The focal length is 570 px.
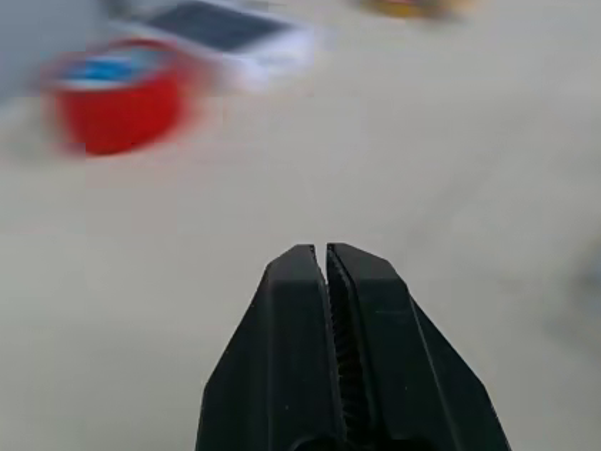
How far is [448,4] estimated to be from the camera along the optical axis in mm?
550

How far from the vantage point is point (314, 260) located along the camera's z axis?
85 millimetres

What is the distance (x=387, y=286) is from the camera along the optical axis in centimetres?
7.8

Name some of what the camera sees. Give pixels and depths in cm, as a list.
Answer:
- red tape roll (110, 94): 37.4 cm

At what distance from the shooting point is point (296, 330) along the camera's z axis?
0.228 feet

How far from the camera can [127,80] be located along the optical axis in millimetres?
383

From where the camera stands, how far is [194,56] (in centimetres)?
44.8

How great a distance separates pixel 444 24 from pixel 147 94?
0.937 feet

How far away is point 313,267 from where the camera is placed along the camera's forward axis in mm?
82

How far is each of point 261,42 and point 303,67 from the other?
4.1 centimetres

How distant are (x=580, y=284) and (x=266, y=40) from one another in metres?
0.31

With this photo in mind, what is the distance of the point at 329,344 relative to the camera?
0.223 feet

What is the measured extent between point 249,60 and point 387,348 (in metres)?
0.41

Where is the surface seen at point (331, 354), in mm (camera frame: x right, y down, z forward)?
(4, 15, 67)

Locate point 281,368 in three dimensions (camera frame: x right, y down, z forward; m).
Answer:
(-0.002, 0.016, 0.064)
